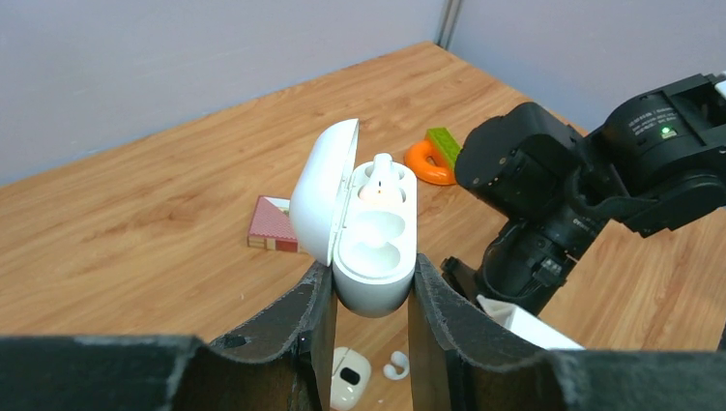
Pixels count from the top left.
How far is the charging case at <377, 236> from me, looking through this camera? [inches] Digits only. 4.7
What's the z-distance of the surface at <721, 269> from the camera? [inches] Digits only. 22.4
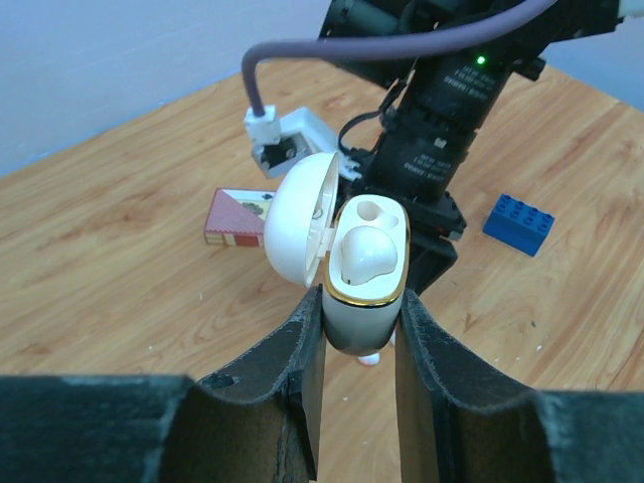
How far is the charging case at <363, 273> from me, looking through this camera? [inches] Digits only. 4.4
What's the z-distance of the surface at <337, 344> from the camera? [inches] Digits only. 4.8
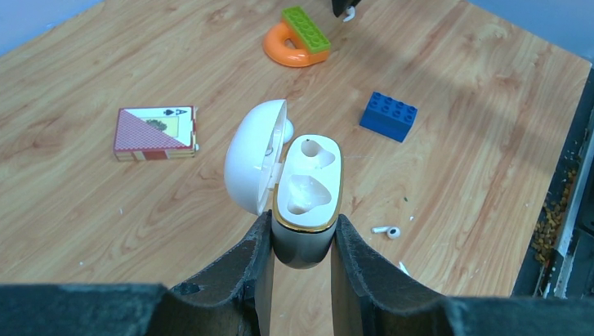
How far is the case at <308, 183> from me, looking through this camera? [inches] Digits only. 4.7
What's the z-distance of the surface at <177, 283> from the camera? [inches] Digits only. 14.3
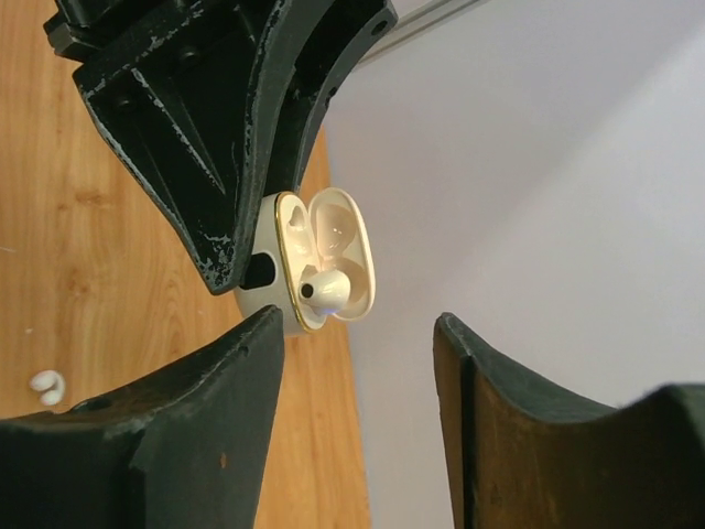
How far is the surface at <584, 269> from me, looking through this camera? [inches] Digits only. 24.0
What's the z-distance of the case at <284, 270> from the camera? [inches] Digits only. 6.6
